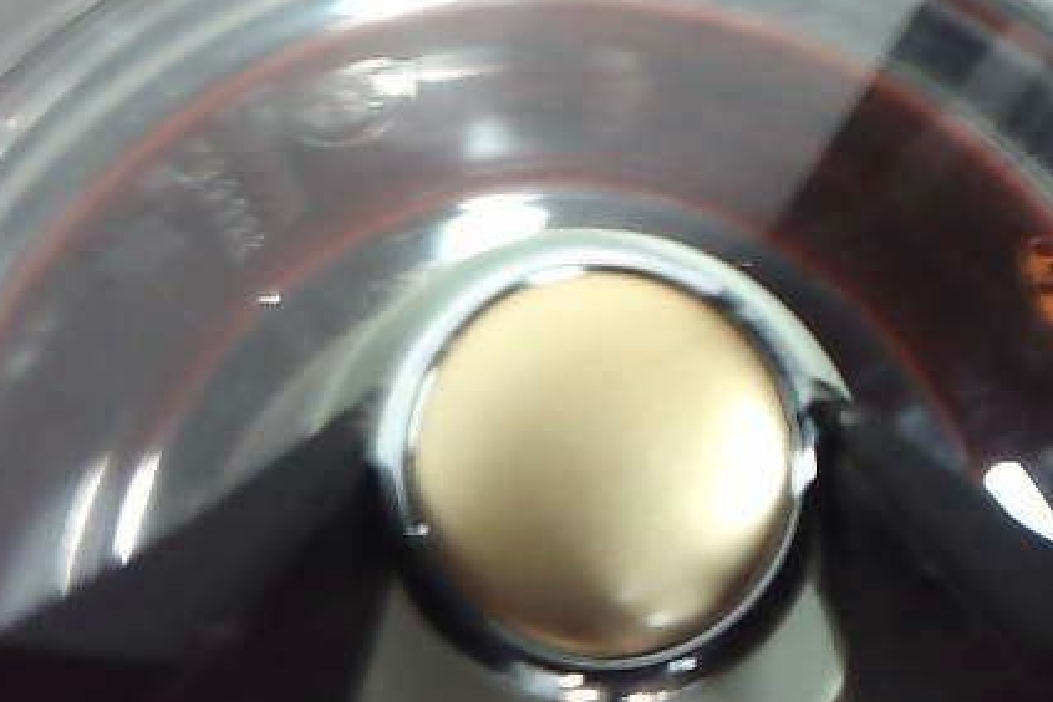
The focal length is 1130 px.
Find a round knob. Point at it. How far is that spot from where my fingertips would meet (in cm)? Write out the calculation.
Where the fingertips would meet: pixel (600, 421), depth: about 13.3 cm
Round knob: pixel (601, 446), depth: about 10.2 cm
Forward = object depth - fingertip depth = 10.2 - 13.3 = -3.1 cm
Right of the fingertips: about 0.0 cm
Down from the fingertips: about -0.4 cm
Straight-line distance = sqrt(forward^2 + right^2 + down^2) = sqrt((-3.1)^2 + 0.0^2 + (-0.4)^2) = 3.1 cm
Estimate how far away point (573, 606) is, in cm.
9.7
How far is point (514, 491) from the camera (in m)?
0.10
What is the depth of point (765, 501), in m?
0.10
